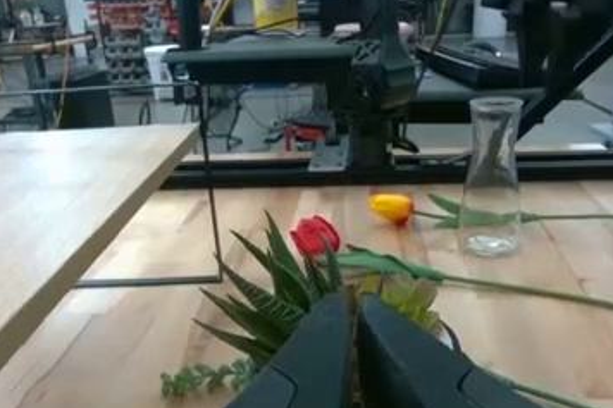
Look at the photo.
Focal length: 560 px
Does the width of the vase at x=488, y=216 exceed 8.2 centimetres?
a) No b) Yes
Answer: a
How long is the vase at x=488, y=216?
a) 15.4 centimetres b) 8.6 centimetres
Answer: a
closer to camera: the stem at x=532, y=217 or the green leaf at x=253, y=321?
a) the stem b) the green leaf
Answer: b
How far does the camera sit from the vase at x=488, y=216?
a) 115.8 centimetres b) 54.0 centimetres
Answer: b
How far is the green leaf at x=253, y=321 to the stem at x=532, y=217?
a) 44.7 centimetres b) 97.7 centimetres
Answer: a
